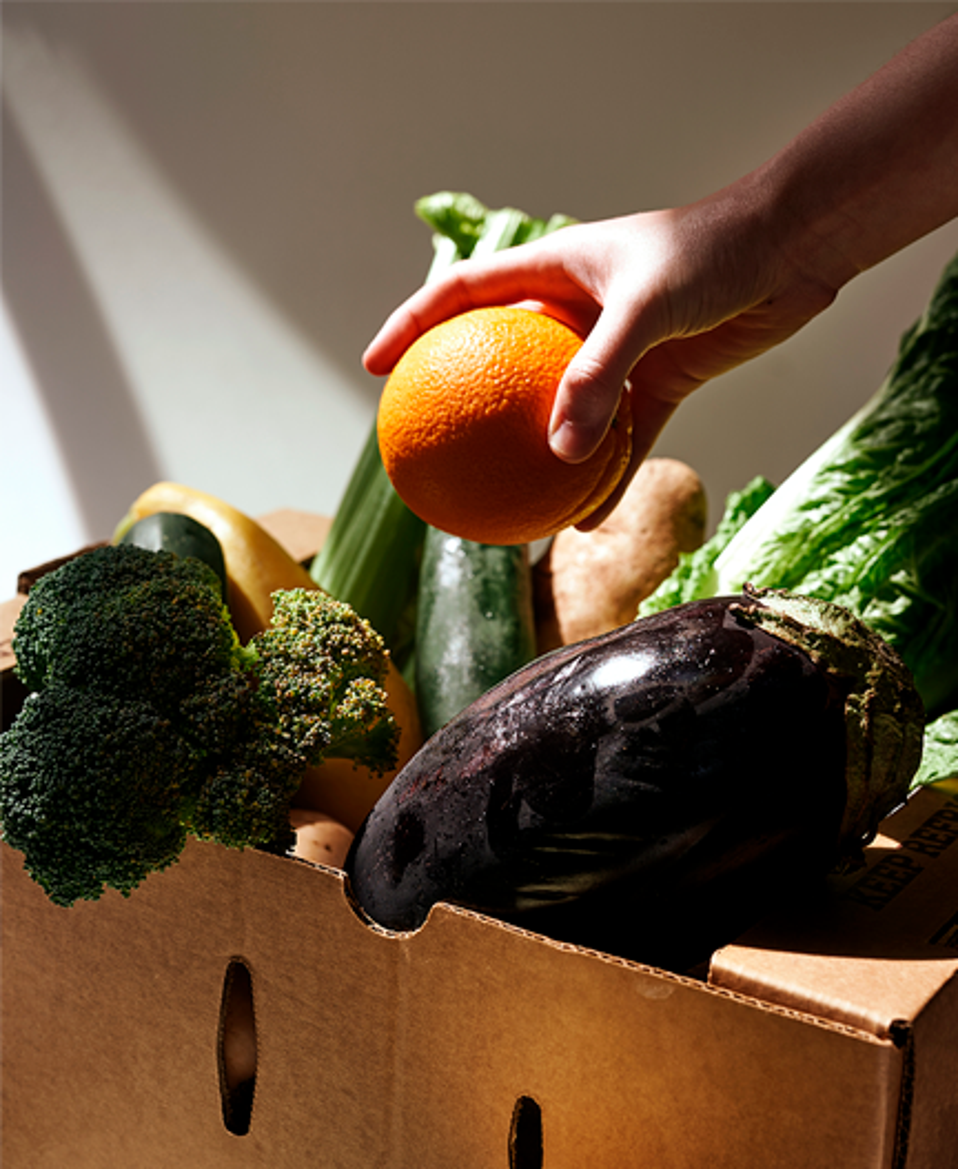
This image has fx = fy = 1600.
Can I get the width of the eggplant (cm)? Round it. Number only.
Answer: 9
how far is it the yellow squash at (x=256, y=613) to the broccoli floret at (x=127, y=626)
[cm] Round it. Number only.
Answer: 14
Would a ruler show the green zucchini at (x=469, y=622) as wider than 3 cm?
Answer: yes
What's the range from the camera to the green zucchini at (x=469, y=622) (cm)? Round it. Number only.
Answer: 69
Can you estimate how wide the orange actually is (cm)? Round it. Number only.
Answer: 7
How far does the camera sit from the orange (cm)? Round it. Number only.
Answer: 49
